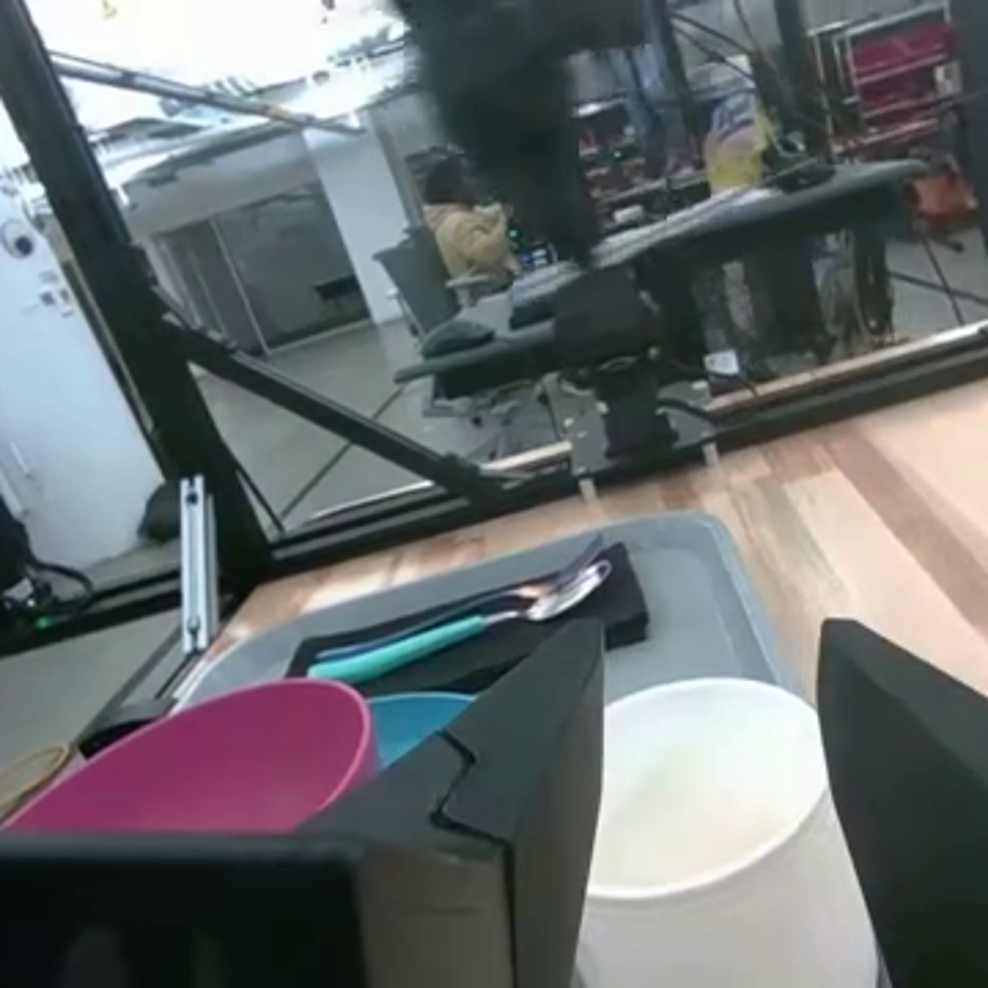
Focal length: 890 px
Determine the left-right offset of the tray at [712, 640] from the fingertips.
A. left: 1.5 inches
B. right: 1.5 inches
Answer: B
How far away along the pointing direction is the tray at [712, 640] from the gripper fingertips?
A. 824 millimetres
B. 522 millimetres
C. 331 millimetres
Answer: C
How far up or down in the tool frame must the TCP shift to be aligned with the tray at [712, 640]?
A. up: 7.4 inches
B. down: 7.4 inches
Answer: B
